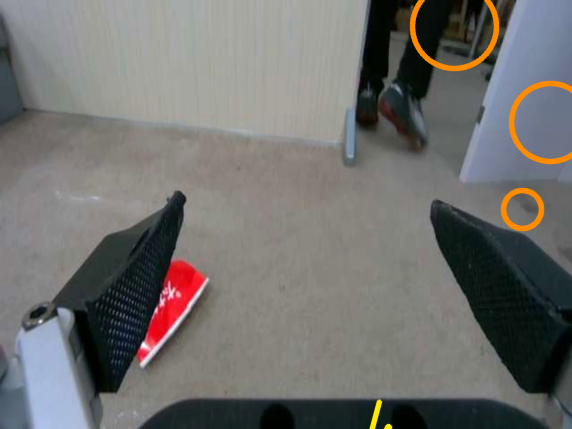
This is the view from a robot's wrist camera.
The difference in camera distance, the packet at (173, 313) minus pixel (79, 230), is -16.6 centimetres.
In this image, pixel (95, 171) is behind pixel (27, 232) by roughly 19.9 centimetres.
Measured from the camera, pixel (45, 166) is 85.6 centimetres away.
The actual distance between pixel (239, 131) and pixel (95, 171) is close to 48.5 centimetres.
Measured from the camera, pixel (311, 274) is 63.8 centimetres away.
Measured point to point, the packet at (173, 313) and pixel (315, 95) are 76.6 centimetres apart.
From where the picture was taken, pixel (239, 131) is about 111.7 centimetres away.
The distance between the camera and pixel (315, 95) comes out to 105.4 centimetres.
